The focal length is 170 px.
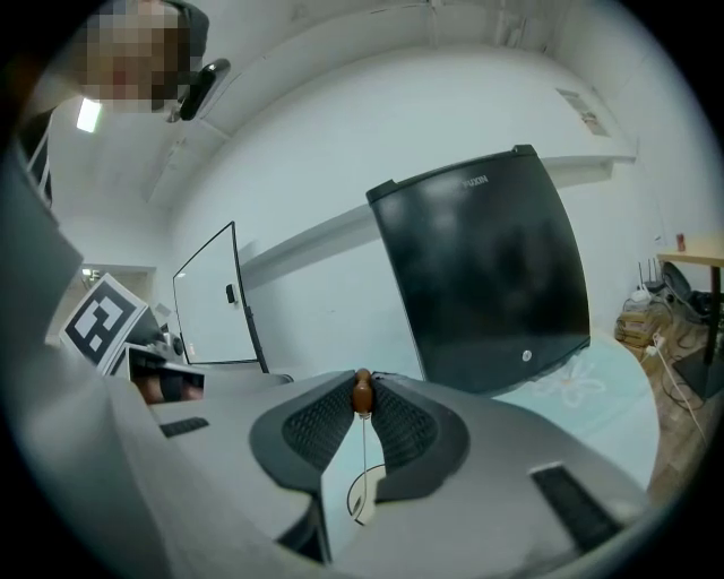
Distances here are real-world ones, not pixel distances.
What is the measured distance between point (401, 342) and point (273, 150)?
1.649 meters

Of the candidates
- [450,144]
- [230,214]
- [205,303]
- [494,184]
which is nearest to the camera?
[494,184]

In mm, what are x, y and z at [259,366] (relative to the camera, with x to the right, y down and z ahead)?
(-625, 485, 893)

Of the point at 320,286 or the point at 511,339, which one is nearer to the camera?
the point at 511,339

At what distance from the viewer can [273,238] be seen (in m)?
1.006

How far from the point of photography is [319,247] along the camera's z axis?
3.514 feet

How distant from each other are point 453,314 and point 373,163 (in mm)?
917

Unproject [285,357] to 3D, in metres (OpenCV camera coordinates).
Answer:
(-0.577, 0.532, 1.168)

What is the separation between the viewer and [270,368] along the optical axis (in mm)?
1215

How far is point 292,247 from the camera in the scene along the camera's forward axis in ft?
3.557

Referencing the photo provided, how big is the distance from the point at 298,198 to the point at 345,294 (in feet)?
2.196

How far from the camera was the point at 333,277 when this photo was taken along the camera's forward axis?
1.048m

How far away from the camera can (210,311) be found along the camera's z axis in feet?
3.237

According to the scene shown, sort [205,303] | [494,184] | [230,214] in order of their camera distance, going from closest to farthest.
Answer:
[494,184] → [205,303] → [230,214]

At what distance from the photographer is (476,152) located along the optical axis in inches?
26.39

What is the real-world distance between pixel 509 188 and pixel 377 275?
2.526 feet

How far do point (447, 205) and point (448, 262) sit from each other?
0.351ft

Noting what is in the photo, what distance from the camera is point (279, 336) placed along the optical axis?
117.5 centimetres

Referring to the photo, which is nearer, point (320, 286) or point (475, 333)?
point (475, 333)

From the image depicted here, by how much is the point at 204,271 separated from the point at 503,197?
5.376 ft

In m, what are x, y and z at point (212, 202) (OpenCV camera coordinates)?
(-1.469, -0.824, 1.249)

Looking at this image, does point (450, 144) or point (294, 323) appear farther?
point (294, 323)

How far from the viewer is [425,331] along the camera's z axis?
303 millimetres
